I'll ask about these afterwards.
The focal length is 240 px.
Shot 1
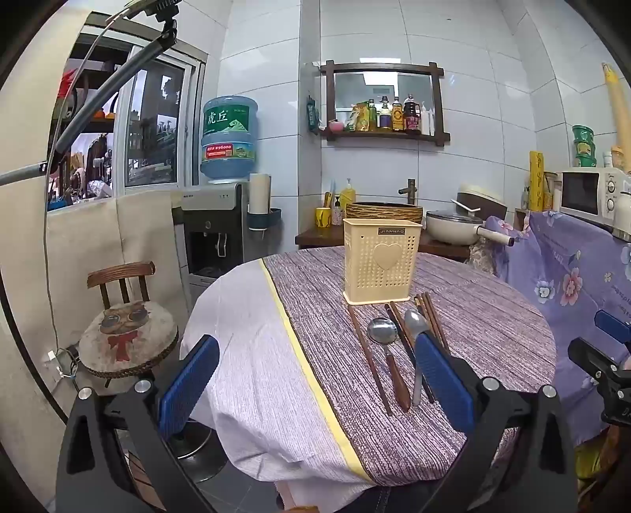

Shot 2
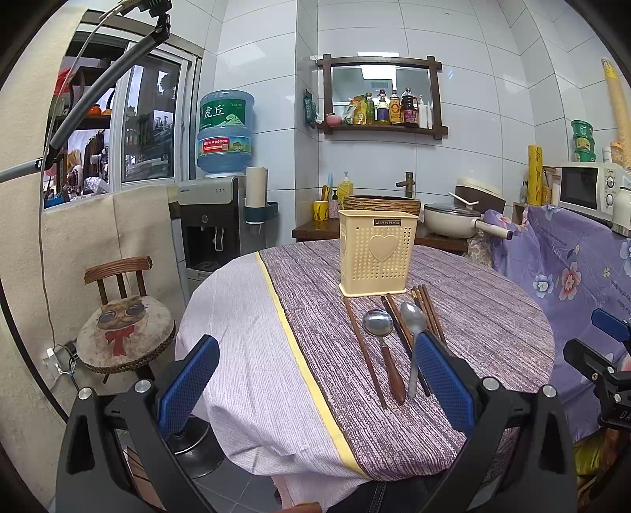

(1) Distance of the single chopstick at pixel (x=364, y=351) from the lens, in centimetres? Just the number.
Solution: 29.6
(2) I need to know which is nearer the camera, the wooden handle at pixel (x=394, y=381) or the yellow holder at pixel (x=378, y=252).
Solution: wooden handle
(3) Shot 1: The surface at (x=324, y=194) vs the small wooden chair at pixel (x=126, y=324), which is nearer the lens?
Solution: small wooden chair at pixel (x=126, y=324)
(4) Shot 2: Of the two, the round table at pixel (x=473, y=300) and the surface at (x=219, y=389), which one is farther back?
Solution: round table at pixel (x=473, y=300)
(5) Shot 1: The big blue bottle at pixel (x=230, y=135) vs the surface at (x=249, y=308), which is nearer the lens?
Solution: surface at (x=249, y=308)
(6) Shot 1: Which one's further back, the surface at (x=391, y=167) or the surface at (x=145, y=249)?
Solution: surface at (x=391, y=167)
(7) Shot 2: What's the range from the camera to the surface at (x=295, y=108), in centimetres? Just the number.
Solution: 95.3
